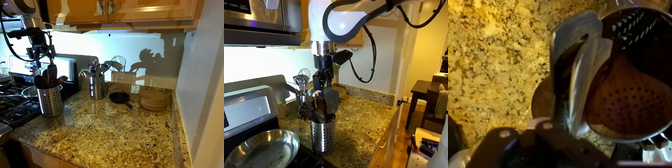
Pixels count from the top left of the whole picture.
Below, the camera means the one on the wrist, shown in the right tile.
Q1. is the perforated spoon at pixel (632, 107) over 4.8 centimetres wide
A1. yes

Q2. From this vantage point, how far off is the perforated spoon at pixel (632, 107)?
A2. 23.3 centimetres

